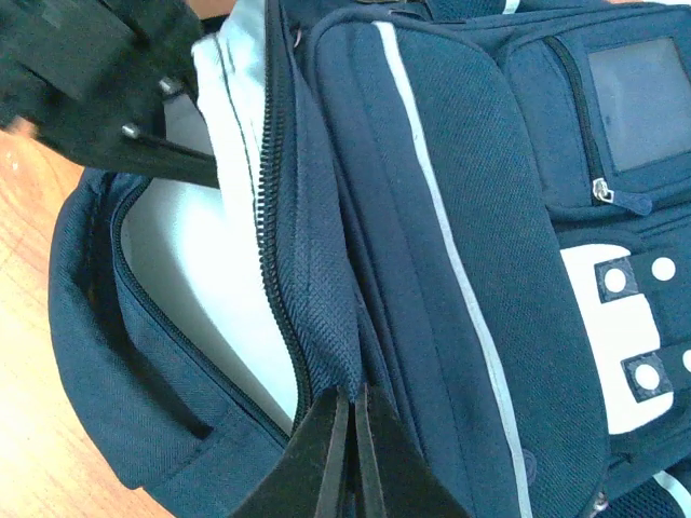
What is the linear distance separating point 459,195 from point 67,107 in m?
0.167

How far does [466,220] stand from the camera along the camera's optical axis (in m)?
0.213

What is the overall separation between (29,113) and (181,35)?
0.181ft

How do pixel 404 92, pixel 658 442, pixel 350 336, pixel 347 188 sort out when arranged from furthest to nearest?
1. pixel 658 442
2. pixel 404 92
3. pixel 347 188
4. pixel 350 336

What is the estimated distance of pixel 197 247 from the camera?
0.743 feet

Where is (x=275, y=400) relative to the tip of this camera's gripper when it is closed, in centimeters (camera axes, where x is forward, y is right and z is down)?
(13.1, -3.9, 4.3)

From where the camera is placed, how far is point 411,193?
19.8 cm

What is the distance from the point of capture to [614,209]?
0.266 m

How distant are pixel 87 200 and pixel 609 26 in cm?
33.4

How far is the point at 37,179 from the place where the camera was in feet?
0.751

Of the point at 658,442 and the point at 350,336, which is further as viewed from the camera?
the point at 658,442

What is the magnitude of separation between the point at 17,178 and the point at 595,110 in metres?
0.342

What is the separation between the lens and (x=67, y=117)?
0.133 meters

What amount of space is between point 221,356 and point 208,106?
0.140 m

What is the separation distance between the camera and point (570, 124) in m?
0.263

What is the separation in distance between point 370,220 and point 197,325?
0.113 meters

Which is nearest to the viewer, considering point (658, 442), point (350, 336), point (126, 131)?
point (350, 336)

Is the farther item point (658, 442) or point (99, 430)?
point (658, 442)

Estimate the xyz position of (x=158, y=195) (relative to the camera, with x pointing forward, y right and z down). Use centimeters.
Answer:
(22.5, -10.1, -3.3)

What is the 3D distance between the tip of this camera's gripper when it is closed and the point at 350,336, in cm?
1.6

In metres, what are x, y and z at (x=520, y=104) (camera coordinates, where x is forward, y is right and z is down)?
(0.253, 0.105, -0.093)

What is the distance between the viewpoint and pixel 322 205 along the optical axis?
113mm

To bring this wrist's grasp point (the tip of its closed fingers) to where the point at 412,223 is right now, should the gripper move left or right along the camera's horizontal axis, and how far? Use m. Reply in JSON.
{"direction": "right", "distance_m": 0.030}

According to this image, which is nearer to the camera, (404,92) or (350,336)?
(350,336)

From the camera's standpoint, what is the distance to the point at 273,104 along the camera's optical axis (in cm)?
11.2

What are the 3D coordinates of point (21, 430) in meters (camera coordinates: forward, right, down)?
(0.211, -0.164, 0.087)

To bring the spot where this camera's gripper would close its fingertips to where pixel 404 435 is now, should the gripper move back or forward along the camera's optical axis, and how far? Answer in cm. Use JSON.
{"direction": "back", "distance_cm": 2.6}
